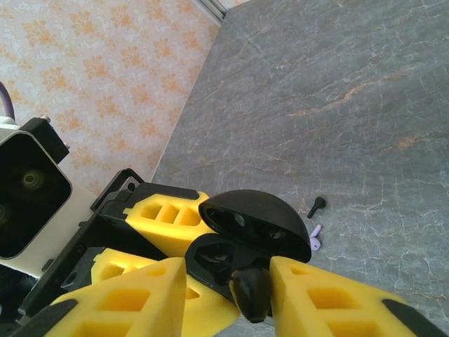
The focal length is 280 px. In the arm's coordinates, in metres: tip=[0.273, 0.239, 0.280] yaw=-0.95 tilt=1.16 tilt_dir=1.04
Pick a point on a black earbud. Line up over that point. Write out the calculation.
Black earbud: pixel (251, 291)
Where the gripper would land: (240, 271)
Error right in the image ≈ 0.010 m
Error up in the image ≈ -0.007 m
Image right, in the arm's axes = (cos(yaw), sin(yaw)) = (cos(-0.95), sin(-0.95)) = (0.582, -0.813)
Image up, in the arm's axes = (-sin(yaw), cos(yaw)) = (0.813, 0.582)
Move = error right × image right + error up × image up = 0.010 × (0.582, -0.813) + (-0.007) × (0.813, 0.582) = (0.000, -0.012) m
New position = tip + move = (0.273, 0.239) + (0.000, -0.012) = (0.273, 0.227) m
Length of the move = √(0.000² + (-0.012)²) = 0.012 m
Lined up already (within 0.02 m)? 0.012 < 0.02, so yes
